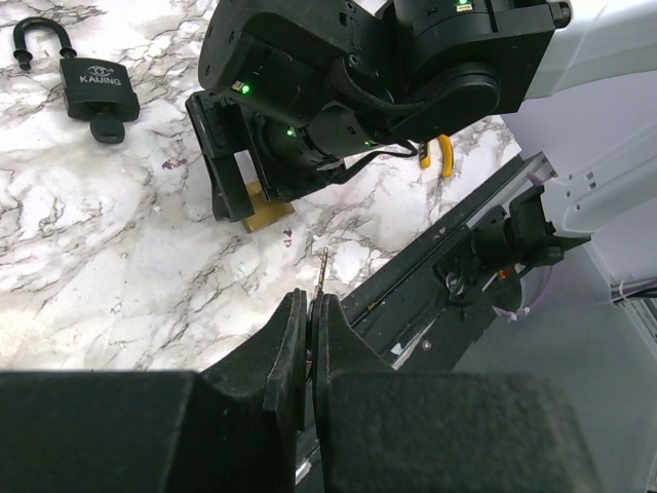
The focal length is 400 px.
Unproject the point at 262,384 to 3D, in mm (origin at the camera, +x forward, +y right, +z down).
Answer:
(65, -11, 22)

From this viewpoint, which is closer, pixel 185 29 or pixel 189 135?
pixel 189 135

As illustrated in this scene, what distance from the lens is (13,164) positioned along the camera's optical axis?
319mm

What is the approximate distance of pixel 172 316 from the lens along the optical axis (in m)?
0.348

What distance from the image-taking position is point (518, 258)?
51.0 centimetres

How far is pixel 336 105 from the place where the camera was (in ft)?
0.745

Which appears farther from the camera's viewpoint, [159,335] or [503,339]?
[503,339]

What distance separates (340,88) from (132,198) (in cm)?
24.0

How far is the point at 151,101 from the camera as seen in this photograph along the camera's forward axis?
395 millimetres

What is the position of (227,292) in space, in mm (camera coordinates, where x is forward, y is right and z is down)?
(379, -98, 38)

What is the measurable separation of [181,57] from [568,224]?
1.478 feet

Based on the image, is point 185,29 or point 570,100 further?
point 570,100

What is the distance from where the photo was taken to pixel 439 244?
54.8 cm

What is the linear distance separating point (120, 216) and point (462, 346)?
0.414 metres

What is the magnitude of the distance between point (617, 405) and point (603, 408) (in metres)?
0.044

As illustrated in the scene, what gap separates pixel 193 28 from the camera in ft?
1.458

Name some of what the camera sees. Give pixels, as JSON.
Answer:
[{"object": "thin key", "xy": [323, 268]}]

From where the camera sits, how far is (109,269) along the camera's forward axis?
0.333 meters
